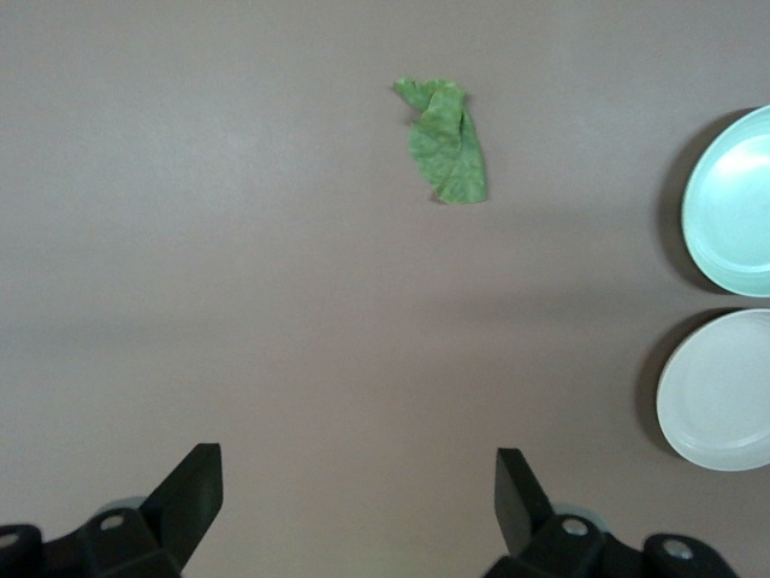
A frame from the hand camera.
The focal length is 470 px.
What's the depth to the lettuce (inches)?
Roughly 18.5 inches
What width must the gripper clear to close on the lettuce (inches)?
Roughly 2.8 inches
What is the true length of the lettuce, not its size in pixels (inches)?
Roughly 4.9 inches
